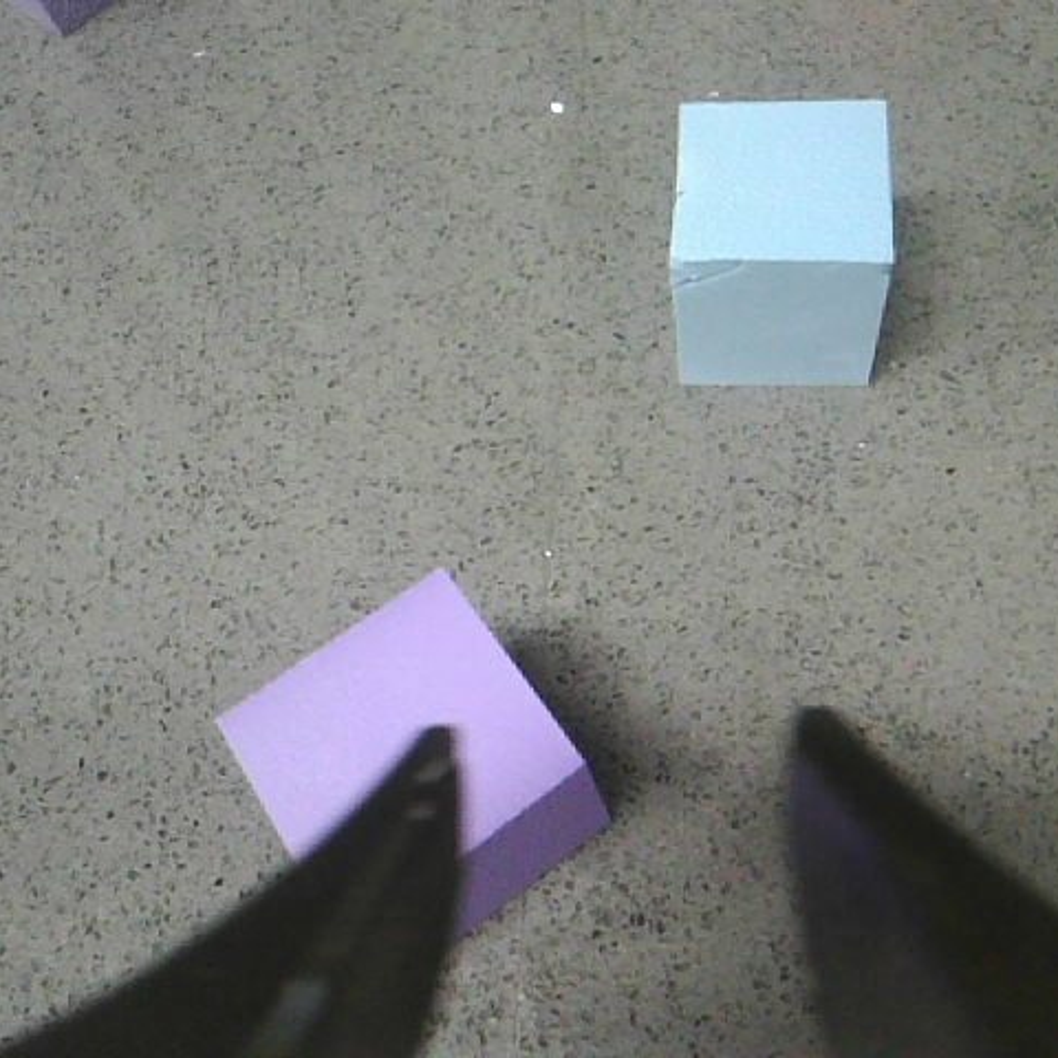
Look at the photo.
[request] If you guide a person facing the camera toward the block at (785, 225) by clock directions, with 12 straight ahead, is it closer to 3 o'clock or 9 o'clock?
[reply] 9 o'clock
[request] If the robot turned its wrist camera as little as possible so that the block at (785, 225) ended up dead centre, would it turn right or left?
[reply] Right
